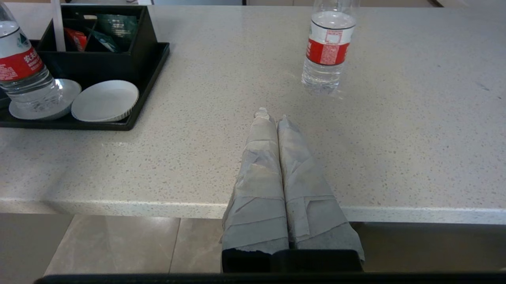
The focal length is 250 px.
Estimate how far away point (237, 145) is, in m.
0.371
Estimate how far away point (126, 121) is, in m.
0.394
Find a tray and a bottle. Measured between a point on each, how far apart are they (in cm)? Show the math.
Tray: at (67, 122), depth ≈ 38.7 cm
Bottle: at (333, 17), depth ≈ 36.1 cm
Gap across the image ≈ 42.6 cm
Depth gap = 38.7 - 36.1 = 2.6 cm
Straight-line distance = √(gap across the image² + depth gap²) = √(42.6² + 2.6²) = 42.7 cm
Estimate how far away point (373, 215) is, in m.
0.317
